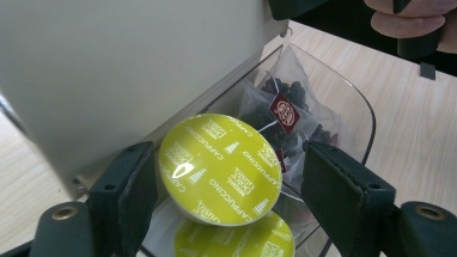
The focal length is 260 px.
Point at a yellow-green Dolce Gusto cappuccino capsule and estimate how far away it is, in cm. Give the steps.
Position in the image: (219, 166)
Edges: (159, 169), (280, 169)
Size in pixels = 280 − 159 = 121 px
Real size ≈ 4.4 cm
Distance = focal length × real size / size in pixels = 260 × 4.4 / 121 = 9.5 cm
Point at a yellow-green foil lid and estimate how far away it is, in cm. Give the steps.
Position in the image: (227, 256)
Edges: (177, 256), (293, 246)
Size in pixels = √((293 − 177)² + (256 − 246)²) = 116 px
Real size ≈ 5.0 cm
Distance = focal length × real size / size in pixels = 260 × 5.0 / 116 = 11.2 cm
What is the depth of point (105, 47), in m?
0.07
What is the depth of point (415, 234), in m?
0.06
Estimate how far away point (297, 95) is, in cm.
17.4
